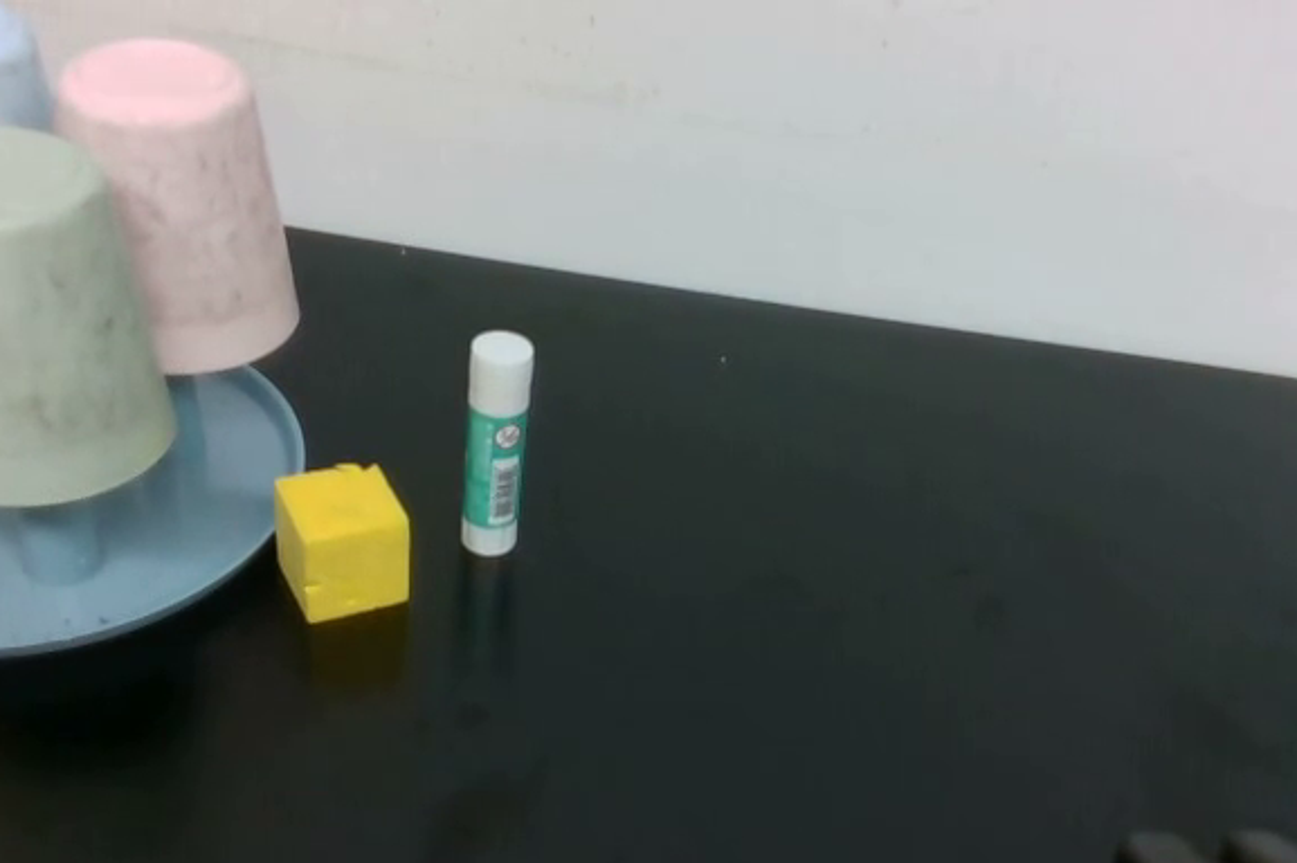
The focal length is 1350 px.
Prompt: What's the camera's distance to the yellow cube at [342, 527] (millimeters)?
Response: 368 millimeters

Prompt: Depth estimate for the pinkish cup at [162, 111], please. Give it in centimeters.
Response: 33.0 centimeters

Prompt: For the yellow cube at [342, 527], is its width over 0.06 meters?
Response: No

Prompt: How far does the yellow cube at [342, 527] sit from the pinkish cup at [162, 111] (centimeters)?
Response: 11.2 centimeters

